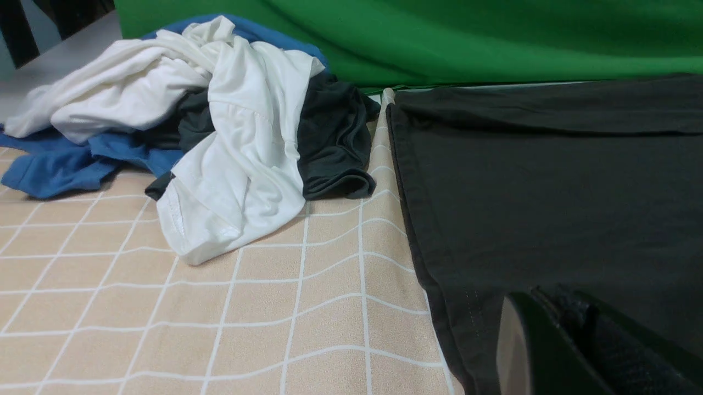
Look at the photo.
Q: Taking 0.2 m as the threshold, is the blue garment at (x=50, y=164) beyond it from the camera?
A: Yep
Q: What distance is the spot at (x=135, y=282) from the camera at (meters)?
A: About 0.349 m
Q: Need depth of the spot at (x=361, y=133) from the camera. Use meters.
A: About 0.508 m
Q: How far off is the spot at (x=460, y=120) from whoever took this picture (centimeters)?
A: About 51.4 cm
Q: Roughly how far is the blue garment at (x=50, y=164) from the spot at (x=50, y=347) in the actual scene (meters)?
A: About 0.214 m
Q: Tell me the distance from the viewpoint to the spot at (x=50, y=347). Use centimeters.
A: About 30.3 cm
